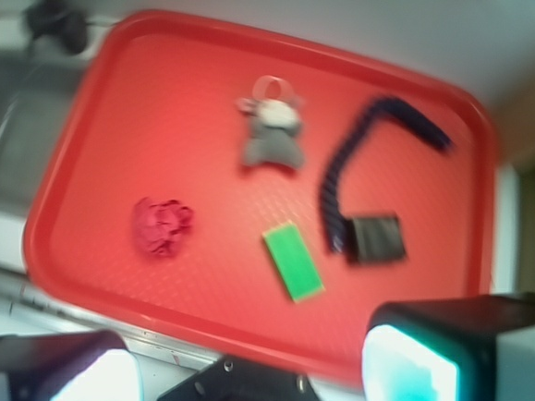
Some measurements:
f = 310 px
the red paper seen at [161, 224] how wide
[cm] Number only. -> 5.0
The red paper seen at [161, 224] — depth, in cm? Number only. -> 25.8
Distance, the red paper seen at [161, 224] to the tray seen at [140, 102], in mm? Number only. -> 127
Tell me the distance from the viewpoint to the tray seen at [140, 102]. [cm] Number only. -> 28.9
